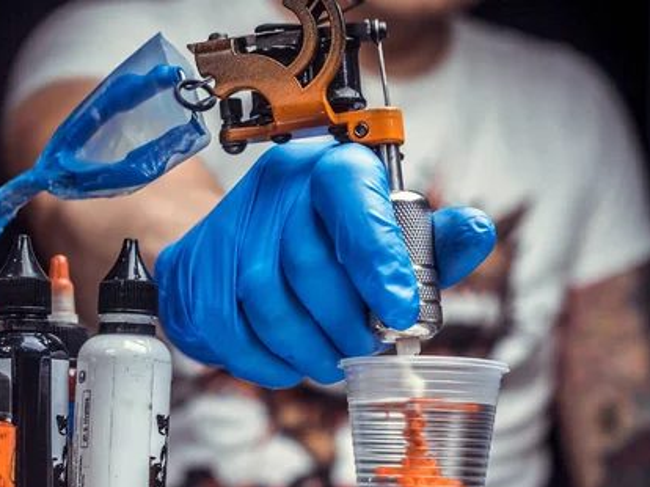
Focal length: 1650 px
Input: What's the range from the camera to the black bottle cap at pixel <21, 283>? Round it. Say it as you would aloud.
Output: Seventy centimetres
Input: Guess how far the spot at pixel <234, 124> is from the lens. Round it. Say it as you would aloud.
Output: Seventy-two centimetres
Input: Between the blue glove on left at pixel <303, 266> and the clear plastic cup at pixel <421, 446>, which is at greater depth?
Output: The blue glove on left
